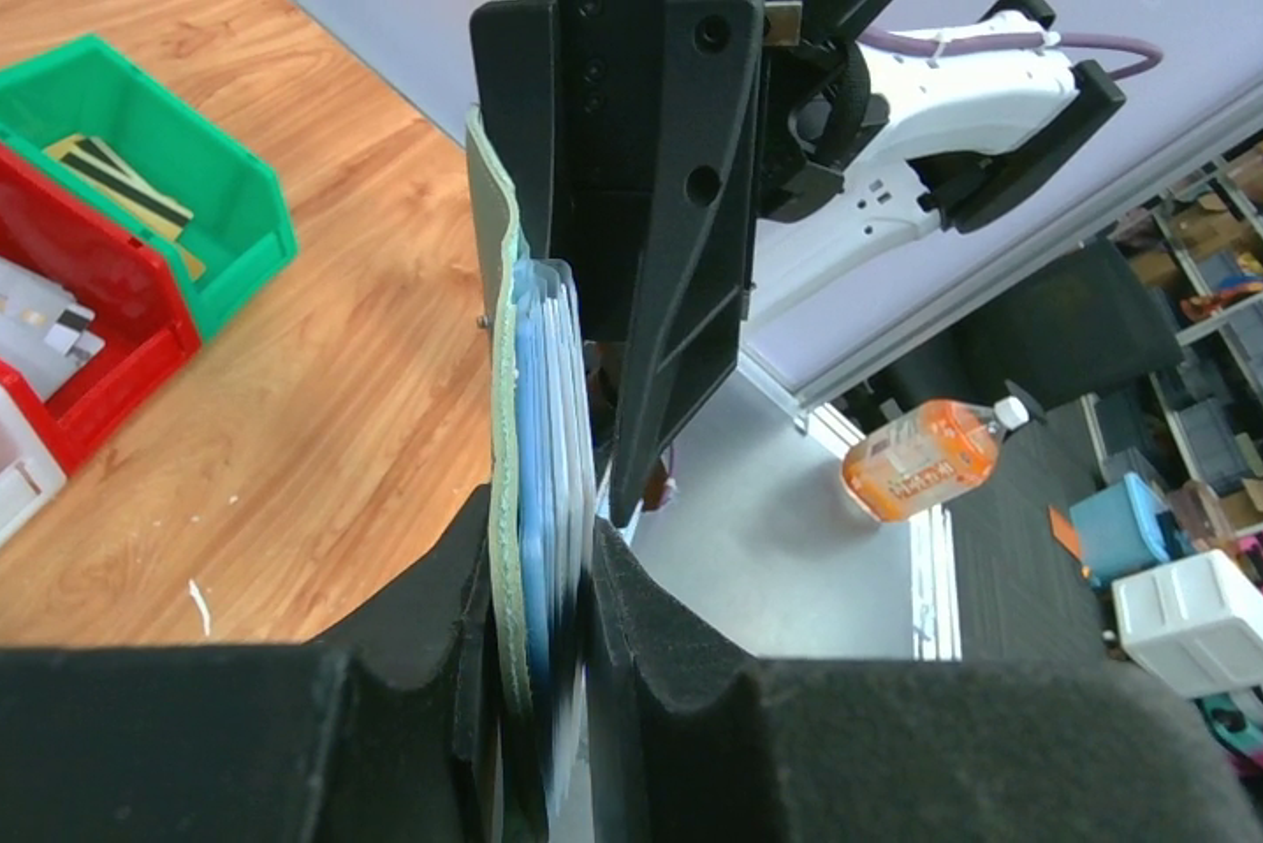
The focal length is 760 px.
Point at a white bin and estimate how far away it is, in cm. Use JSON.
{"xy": [1200, 627], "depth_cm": 292.0}
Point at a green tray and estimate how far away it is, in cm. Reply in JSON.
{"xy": [76, 90], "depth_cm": 49.5}
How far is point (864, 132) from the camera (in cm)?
33.2
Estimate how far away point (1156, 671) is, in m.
3.105
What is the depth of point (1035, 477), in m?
3.757
